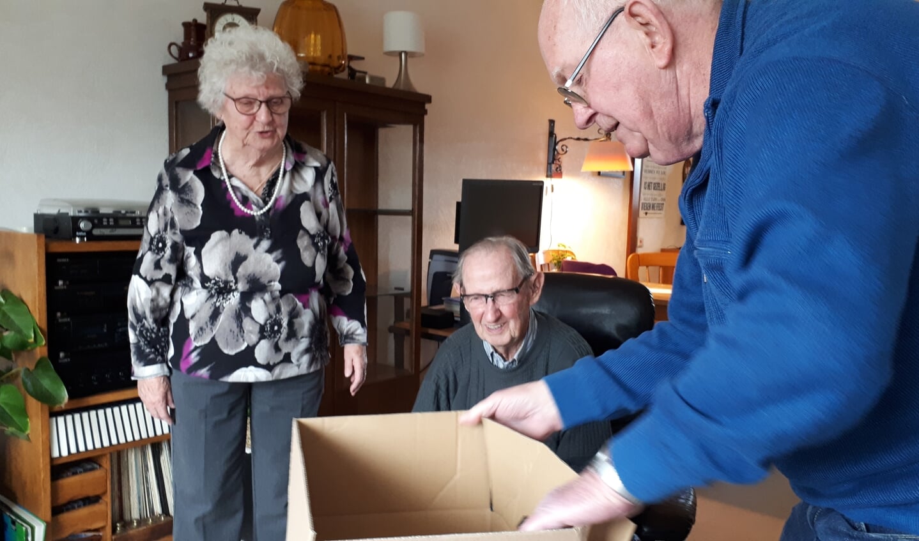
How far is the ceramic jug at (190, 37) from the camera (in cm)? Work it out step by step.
Endpoints: (186, 21), (186, 60)
Actual size ≈ 14.1 cm
Size in pixels = 60 - 21 = 39 px
Focal length ≈ 700 px
Depth = focal length * actual size / size in pixels = 700 * 14.1 / 39 = 253.1 cm
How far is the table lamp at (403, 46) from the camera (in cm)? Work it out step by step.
Endpoints: (404, 11), (404, 90)
Actual size ≈ 34.9 cm
Size in pixels = 90 - 11 = 79 px
Depth = focal length * actual size / size in pixels = 700 * 34.9 / 79 = 309.2 cm
